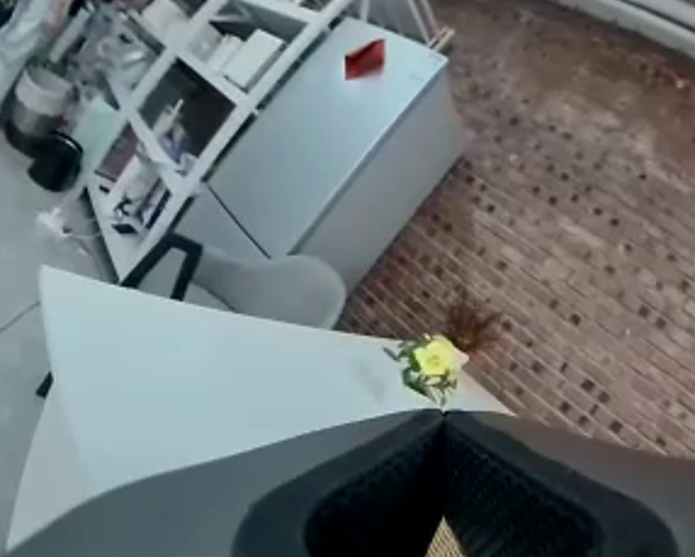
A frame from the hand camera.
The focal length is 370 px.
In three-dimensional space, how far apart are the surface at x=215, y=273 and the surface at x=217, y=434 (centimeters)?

79.7 cm.

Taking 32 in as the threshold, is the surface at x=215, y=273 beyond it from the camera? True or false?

True.

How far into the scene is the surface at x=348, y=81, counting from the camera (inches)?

46.0 in.

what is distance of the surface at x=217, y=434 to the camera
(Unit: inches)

13.8 in.

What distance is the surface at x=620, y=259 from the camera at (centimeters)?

116.8 cm.

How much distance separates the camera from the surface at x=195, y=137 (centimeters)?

173.6 cm.

